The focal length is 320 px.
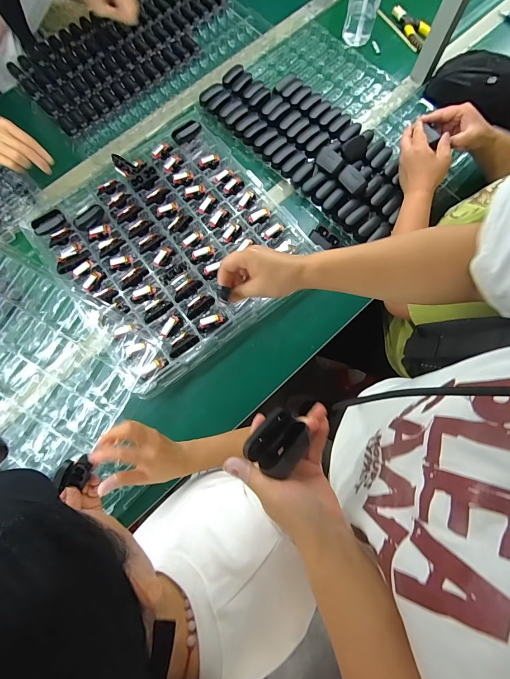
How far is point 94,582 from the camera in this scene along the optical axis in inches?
9.10

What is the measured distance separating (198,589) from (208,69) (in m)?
1.076

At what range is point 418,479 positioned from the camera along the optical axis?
259 millimetres

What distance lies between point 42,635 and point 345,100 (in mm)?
1022

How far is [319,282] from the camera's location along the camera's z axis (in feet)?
1.322

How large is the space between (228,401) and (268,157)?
1.800 feet

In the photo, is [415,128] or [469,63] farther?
[469,63]

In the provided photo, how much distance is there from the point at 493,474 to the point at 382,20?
45.45 inches

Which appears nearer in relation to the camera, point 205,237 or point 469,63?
point 205,237

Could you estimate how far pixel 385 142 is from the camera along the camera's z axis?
74.0 centimetres

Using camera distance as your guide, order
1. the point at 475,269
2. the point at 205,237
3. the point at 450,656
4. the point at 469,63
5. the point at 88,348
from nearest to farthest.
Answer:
the point at 450,656 < the point at 475,269 < the point at 88,348 < the point at 205,237 < the point at 469,63

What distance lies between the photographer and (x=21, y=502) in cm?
23.7

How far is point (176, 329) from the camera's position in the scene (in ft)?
2.007

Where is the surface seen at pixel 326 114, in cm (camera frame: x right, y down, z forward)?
(16.6, -52.3, 74.2)

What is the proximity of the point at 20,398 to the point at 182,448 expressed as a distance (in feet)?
1.103

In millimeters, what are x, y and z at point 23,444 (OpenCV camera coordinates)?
(-411, 187, 569)

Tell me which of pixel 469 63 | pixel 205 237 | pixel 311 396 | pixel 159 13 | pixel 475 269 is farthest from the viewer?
pixel 311 396

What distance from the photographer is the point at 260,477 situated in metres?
0.299

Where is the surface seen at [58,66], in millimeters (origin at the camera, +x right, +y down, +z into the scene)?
(-480, -671, 786)

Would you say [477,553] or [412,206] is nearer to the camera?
[477,553]

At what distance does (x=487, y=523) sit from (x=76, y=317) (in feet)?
2.129

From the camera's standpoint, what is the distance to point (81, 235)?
2.171 feet

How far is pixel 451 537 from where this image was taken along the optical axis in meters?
0.210
